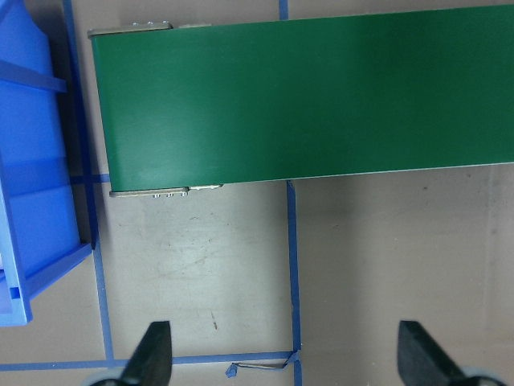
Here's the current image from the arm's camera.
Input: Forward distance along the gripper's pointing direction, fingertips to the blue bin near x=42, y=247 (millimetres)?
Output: ~207mm
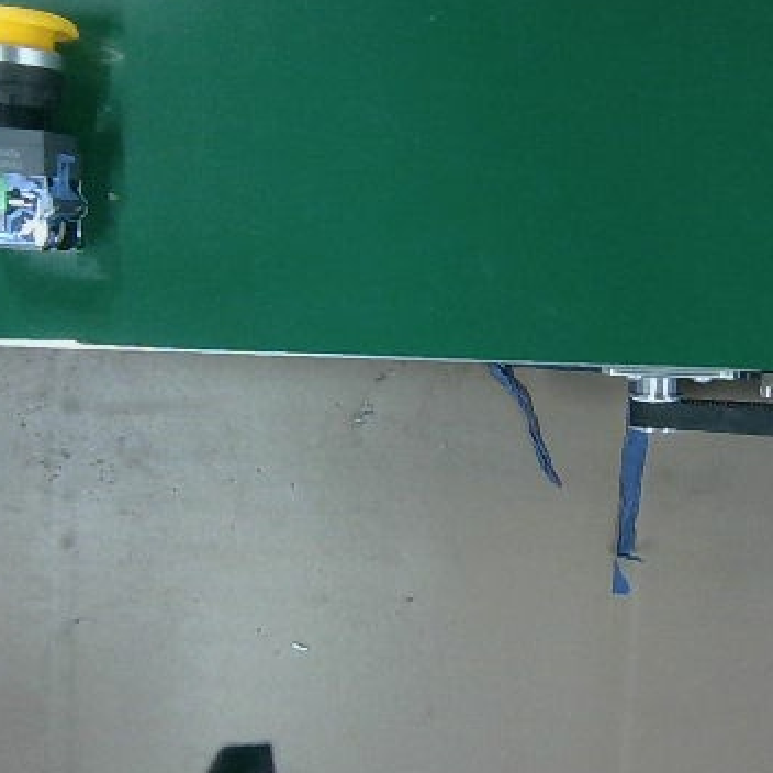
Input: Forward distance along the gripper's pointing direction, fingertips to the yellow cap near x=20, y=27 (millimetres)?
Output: ~202mm
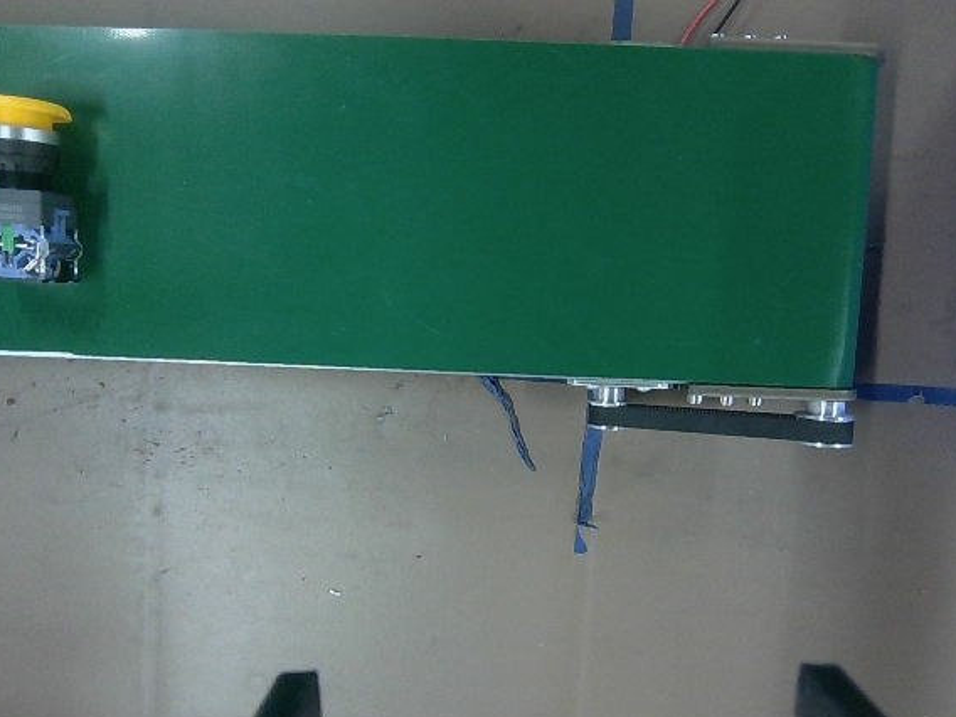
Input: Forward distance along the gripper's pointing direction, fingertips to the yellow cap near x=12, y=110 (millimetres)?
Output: ~201mm
